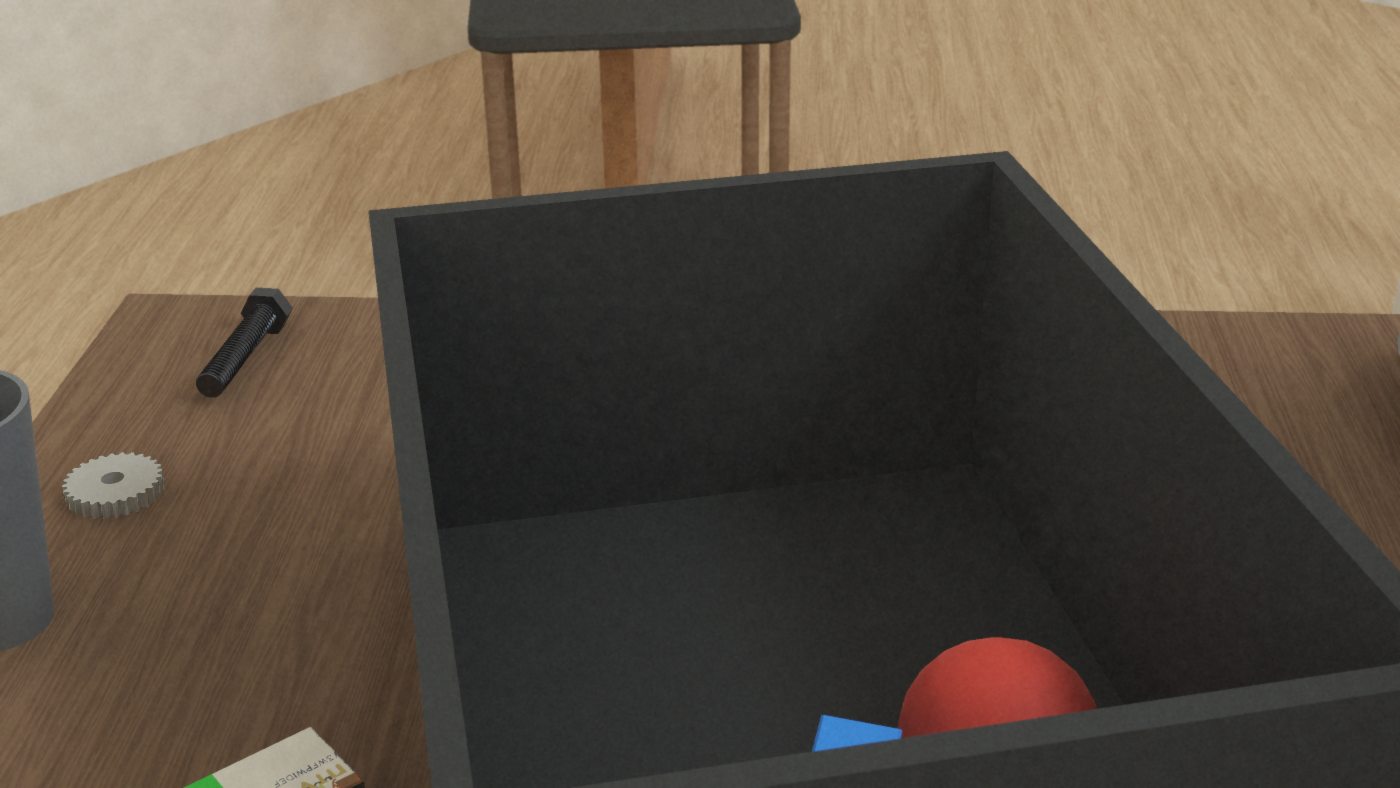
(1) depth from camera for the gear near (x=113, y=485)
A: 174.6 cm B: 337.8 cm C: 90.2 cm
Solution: C
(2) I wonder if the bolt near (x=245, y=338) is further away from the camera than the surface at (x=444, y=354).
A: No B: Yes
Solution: B
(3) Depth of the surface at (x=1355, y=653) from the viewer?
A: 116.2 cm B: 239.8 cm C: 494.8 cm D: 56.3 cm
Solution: D
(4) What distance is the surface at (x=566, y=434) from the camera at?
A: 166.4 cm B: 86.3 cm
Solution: B
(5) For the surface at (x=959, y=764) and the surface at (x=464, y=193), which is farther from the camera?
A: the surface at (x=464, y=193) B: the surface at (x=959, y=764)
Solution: A
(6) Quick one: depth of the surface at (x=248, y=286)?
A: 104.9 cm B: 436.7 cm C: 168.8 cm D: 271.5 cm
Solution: D
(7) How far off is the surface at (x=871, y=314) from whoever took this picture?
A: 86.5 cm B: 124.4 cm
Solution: A
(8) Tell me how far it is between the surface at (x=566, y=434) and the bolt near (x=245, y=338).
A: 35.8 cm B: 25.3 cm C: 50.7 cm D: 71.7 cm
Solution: B
